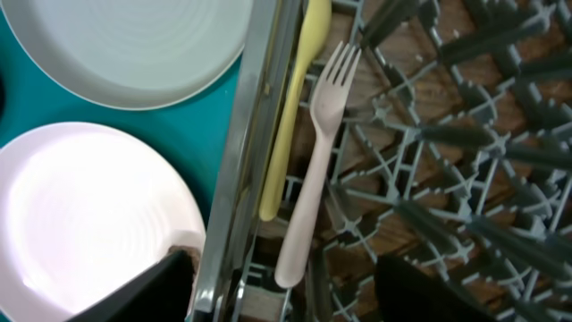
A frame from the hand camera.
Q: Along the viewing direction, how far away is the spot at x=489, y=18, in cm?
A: 18.4 cm from the camera.
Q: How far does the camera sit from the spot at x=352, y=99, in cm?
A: Around 20.1 cm.
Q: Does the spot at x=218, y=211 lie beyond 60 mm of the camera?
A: yes
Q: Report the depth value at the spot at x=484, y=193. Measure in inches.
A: 7.9 in from the camera.
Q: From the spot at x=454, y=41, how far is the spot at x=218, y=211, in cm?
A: Approximately 17.9 cm.
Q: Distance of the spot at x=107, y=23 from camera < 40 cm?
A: yes
